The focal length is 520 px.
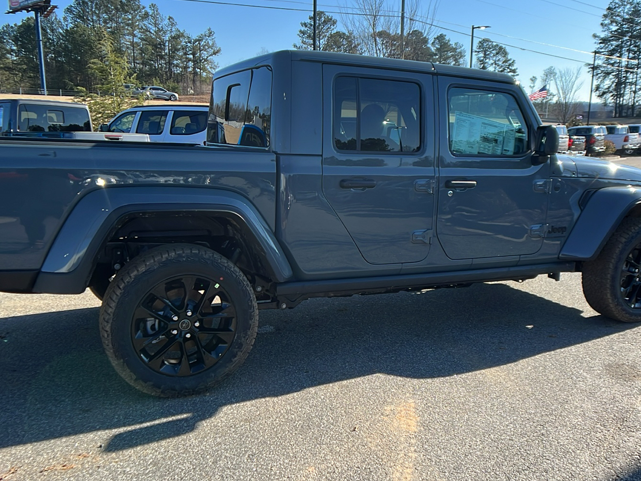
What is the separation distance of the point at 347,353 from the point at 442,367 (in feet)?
2.19

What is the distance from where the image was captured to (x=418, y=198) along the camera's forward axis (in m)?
3.67

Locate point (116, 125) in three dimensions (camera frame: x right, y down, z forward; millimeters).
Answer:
(-4941, -2768, 12395)

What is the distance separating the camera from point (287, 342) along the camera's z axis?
4019 millimetres

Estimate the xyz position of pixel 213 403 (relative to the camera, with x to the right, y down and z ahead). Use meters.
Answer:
(-0.63, 0.96, 3.05)

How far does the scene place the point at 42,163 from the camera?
2652mm

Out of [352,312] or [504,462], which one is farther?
[352,312]

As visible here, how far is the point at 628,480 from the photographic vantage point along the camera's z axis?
8.16 feet

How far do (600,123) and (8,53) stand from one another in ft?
251

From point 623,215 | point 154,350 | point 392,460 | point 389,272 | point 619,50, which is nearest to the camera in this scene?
point 392,460

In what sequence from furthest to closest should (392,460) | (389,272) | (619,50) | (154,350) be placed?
(619,50)
(389,272)
(154,350)
(392,460)

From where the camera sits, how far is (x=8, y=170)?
2597 mm

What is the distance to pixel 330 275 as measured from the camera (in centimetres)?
351

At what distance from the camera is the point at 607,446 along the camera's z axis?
2.76 m

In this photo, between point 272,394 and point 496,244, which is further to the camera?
point 496,244

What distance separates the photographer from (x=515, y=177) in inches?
159

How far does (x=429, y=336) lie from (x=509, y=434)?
1418 mm

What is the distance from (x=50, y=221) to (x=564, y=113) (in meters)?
62.4

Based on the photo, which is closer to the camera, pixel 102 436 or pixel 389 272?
pixel 102 436

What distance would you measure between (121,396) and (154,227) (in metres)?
1.03

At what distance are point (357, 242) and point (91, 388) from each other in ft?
6.25

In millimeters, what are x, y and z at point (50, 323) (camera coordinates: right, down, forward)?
(-2232, 685, 4216)

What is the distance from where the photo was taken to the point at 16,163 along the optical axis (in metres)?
2.61
